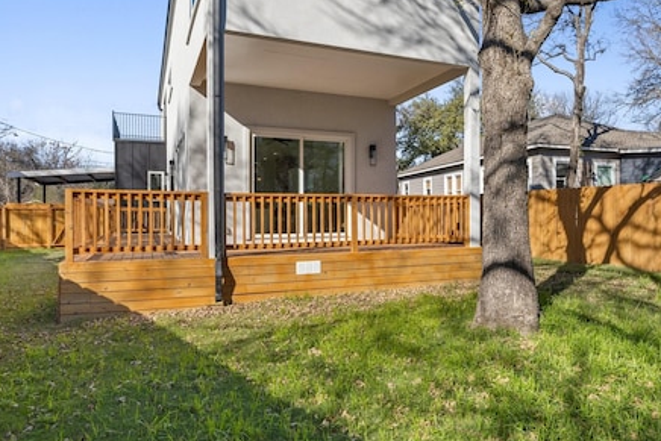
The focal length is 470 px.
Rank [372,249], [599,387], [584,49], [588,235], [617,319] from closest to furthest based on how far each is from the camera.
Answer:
[599,387] < [617,319] < [372,249] < [588,235] < [584,49]

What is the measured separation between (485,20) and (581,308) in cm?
324

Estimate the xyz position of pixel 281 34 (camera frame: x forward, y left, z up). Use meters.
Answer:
(6.33, 0.63, 2.49)

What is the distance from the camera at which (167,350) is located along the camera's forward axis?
171 inches

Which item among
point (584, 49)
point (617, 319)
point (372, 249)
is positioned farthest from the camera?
point (584, 49)

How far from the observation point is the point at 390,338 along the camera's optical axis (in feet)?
13.8

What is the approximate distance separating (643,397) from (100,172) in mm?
19381

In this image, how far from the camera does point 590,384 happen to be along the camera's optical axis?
3.04 m

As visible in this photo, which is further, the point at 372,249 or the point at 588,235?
the point at 588,235

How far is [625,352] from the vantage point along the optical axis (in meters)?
3.44

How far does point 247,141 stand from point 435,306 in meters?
4.88

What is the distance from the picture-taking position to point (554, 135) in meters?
14.5

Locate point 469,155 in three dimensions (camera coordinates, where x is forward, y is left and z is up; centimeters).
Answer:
(734, -226, 106)

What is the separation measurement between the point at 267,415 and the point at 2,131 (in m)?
29.8

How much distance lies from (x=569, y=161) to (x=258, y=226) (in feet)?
34.0

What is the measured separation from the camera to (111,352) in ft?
14.4

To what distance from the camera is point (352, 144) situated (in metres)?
9.16

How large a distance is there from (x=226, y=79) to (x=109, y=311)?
4.39m

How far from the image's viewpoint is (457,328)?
4.38m

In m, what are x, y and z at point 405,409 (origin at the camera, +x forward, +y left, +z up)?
(2.90, -0.48, -1.19)

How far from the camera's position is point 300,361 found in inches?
151

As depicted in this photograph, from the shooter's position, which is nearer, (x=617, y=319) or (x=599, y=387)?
(x=599, y=387)

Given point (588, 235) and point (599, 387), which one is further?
point (588, 235)
